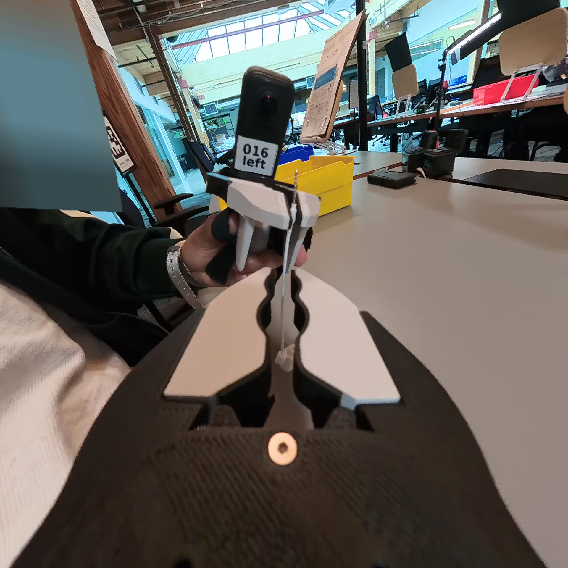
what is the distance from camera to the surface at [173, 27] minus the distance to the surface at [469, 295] 403.4 cm
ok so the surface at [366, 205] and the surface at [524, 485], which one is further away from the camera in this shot the surface at [366, 205]
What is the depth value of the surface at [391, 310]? 25.7 cm
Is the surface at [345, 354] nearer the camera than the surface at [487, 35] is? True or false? true
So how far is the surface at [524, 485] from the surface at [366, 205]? 50.5 cm
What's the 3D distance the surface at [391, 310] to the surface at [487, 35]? 231.0 cm
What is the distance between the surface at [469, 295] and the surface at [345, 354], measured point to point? 24.6 cm
